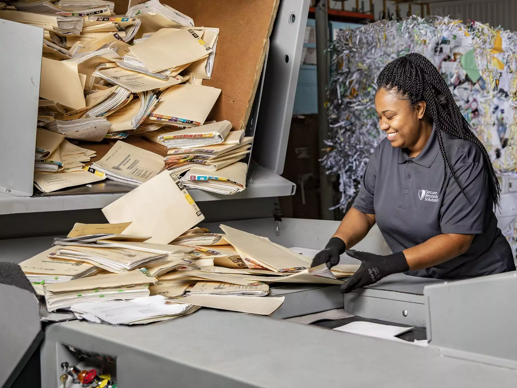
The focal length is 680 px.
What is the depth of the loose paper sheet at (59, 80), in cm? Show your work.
Opposite edges: (42, 57), (84, 107)
Physical size ≈ 25.8 cm
Size in pixels = √((84 - 42)² + (107 - 57)²) = 65 px
Distance from the camera = focal length · physical size / size in pixels = 680 · 25.8 / 65 = 269.9 cm
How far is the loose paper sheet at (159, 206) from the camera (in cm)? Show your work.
Opposite edges: (123, 234), (188, 191)
Physical size ≈ 28.5 cm
Size in pixels = √((188 - 123)² + (234 - 191)²) = 78 px
Distance from the camera = focal length · physical size / size in pixels = 680 · 28.5 / 78 = 248.5 cm
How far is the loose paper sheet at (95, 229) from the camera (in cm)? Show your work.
Opposite edges: (70, 230), (129, 225)
Physical size ≈ 19.8 cm
Size in pixels = √((129 - 70)² + (230 - 225)²) = 59 px
Distance from the camera = focal length · physical size / size in pixels = 680 · 19.8 / 59 = 228.2 cm
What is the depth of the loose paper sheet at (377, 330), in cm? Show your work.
Opposite edges: (333, 329), (412, 327)
Physical size ≈ 21.4 cm
Size in pixels = √((412 - 333)² + (329 - 327)²) = 79 px
Distance from the camera = focal length · physical size / size in pixels = 680 · 21.4 / 79 = 184.2 cm
